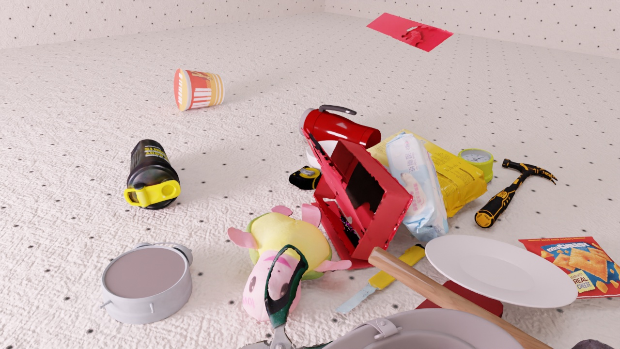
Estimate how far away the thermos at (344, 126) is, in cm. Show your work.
Edge pixels: (300, 121), (381, 134)
Physical span across the line of sight ≈ 20.2 cm
Span in the image = sqrt((381 - 300)^2 + (134 - 121)^2) = 82 px
Focal length ≈ 440 px
Depth = focal length * physical span / span in the image = 440 * 20.2 / 82 = 108.4 cm
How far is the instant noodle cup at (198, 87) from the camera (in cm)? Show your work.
Edge pixels: (173, 89), (224, 89)
Physical span across the line of sight ≈ 15.4 cm
Span in the image = 224 - 173 = 51 px
Depth = focal length * physical span / span in the image = 440 * 15.4 / 51 = 132.9 cm
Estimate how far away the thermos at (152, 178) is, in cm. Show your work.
Edge pixels: (151, 139), (151, 209)
Physical span across the line of sight ≈ 14.2 cm
Span in the image = 209 - 139 = 70 px
Depth = focal length * physical span / span in the image = 440 * 14.2 / 70 = 89.3 cm
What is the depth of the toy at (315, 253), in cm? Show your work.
Edge pixels: (253, 317), (348, 260)
Physical span across the line of sight ≈ 16.9 cm
Span in the image = sqrt((348 - 253)^2 + (317 - 260)^2) = 111 px
Depth = focal length * physical span / span in the image = 440 * 16.9 / 111 = 67.0 cm
